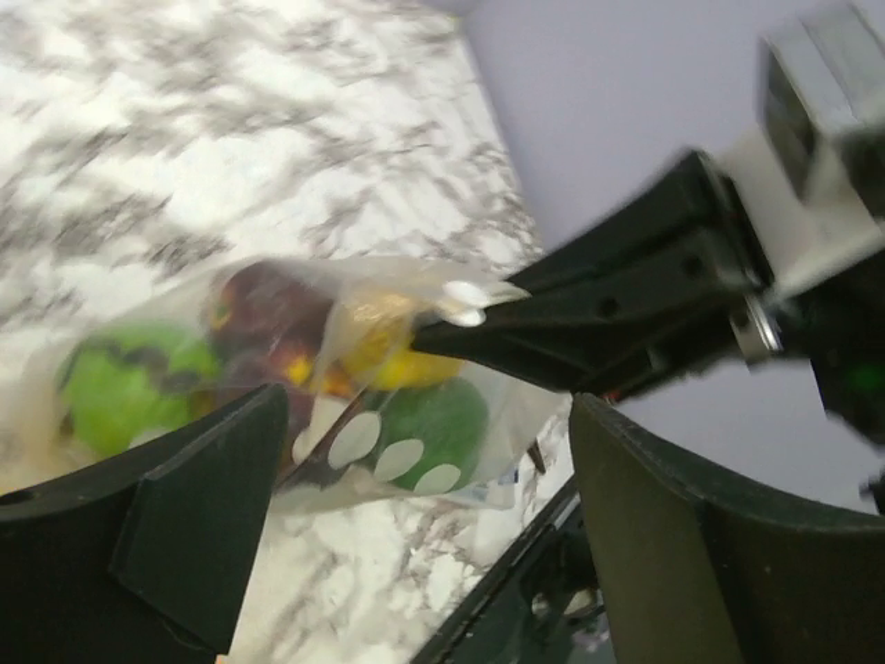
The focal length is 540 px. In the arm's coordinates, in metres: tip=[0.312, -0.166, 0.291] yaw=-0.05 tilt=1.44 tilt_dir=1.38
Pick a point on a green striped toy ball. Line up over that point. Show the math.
Green striped toy ball: at (116, 389)
Where the gripper would land: (92, 523)
Offset right in the image ≈ -0.039 m, ignoring height (the point only appears right of the landing spot because of the viewpoint)
Offset up in the image ≈ 0.037 m
Image right, in the arm's axes = (cos(yaw), sin(yaw)) = (cos(-0.05), sin(-0.05)) = (0.999, -0.050)
Image up, in the arm's axes = (-sin(yaw), cos(yaw)) = (0.050, 0.999)
Move = offset right * image right + offset up * image up = -0.039 * (0.999, -0.050) + 0.037 * (0.050, 0.999) = (-0.037, 0.039) m
New position = tip + move = (0.312, -0.166) + (-0.037, 0.039) = (0.275, -0.127) m
Distance to move = sqrt((-0.037)^2 + 0.039^2) = 0.054 m
Lined up already (within 0.02 m)? 0.054 >= 0.02, so no
